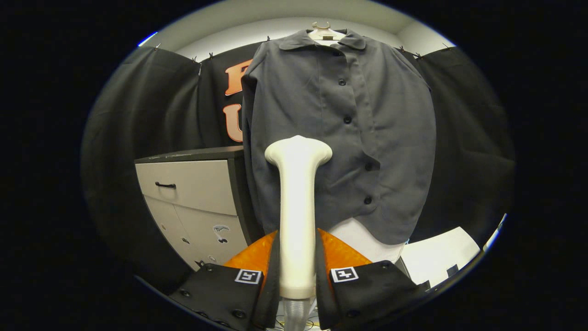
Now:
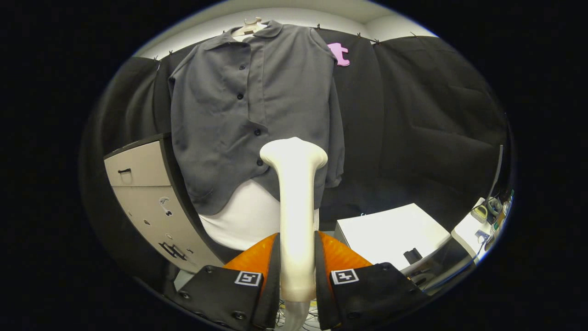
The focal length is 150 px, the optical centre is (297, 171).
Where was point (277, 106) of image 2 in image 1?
[388, 136]
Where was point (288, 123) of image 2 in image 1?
[398, 158]
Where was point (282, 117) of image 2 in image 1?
[393, 150]
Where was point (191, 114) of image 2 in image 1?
[280, 133]
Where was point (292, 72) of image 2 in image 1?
[396, 98]
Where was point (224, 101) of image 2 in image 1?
[327, 123]
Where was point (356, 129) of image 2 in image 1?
hidden
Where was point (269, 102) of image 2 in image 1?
[380, 131]
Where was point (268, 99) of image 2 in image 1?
[378, 127]
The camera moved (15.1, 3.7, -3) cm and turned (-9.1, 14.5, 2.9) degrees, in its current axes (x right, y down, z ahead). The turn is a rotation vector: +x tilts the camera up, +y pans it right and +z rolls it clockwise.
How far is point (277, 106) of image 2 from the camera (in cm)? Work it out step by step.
Same point in image 1: (388, 136)
Lens distortion: too large to triangulate
Depth by eye ≈ 30.0 cm
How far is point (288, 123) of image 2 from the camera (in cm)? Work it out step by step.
Same point in image 1: (398, 158)
Lens distortion: too large to triangulate
Depth by eye ≈ 31.5 cm
